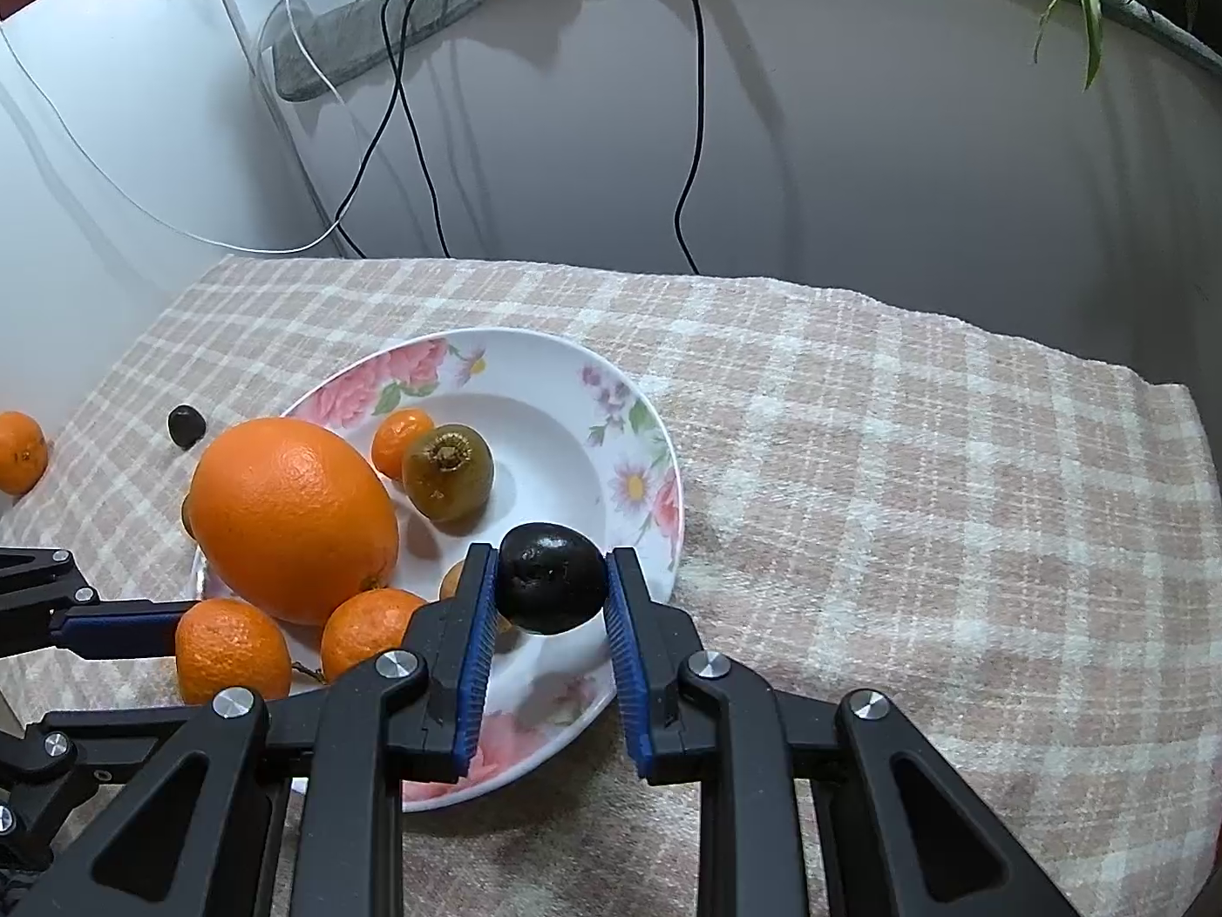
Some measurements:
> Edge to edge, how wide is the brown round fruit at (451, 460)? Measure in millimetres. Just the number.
33
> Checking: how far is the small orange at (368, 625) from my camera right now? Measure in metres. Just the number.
0.13
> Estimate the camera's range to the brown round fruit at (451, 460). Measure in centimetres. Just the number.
17
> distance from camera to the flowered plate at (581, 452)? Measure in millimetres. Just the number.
181
